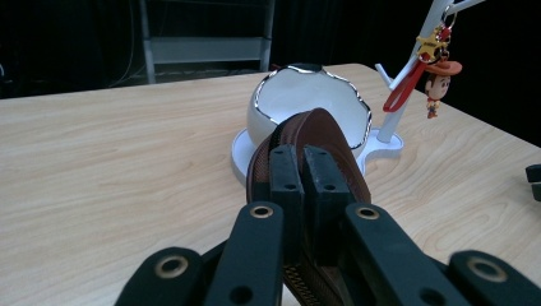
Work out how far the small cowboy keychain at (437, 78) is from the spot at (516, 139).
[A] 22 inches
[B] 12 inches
[B] 12 inches
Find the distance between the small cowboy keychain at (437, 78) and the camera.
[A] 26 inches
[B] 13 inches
[B] 13 inches
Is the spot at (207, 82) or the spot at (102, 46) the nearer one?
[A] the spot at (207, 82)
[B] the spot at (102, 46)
[A] the spot at (207, 82)
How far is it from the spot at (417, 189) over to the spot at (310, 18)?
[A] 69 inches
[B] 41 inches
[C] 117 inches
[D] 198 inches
[A] 69 inches
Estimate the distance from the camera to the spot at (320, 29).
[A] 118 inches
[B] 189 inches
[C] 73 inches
[C] 73 inches
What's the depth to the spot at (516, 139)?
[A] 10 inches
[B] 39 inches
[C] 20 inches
[C] 20 inches
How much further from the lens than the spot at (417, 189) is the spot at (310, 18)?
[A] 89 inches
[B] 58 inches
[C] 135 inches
[B] 58 inches
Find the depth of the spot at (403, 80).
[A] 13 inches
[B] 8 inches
[A] 13 inches
